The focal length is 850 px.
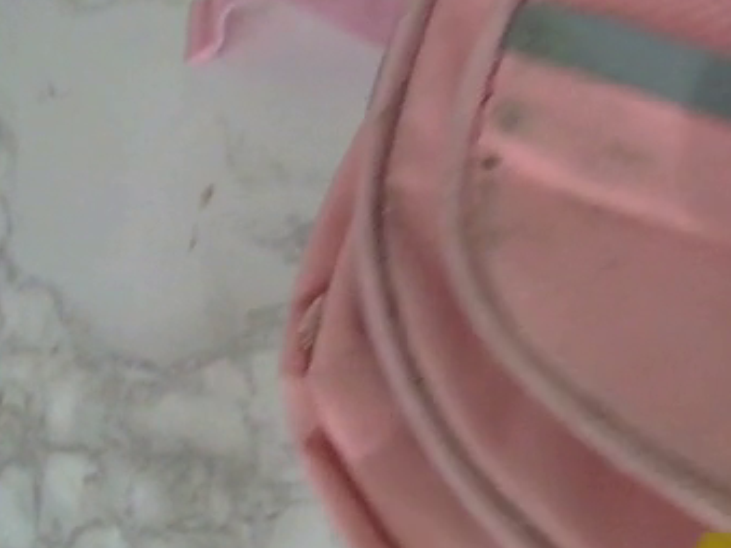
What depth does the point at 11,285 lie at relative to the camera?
0.296 m

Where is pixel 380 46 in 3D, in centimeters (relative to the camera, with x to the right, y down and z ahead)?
(0.4, -7.0, 26.0)

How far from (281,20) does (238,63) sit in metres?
0.020

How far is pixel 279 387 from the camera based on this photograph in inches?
9.61

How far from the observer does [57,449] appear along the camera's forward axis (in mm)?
268

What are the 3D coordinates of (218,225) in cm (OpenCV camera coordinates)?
(-4.7, -1.5, 26.7)

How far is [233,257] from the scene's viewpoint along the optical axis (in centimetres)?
26.1

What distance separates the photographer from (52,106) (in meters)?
0.311

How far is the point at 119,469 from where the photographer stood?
0.844 feet

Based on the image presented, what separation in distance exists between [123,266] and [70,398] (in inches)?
1.85

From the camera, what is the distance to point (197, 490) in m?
0.245

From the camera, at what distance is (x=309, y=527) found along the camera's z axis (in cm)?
23.0

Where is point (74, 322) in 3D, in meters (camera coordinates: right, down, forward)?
(-0.099, 0.017, 0.279)

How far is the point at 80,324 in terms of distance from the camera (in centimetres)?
27.8
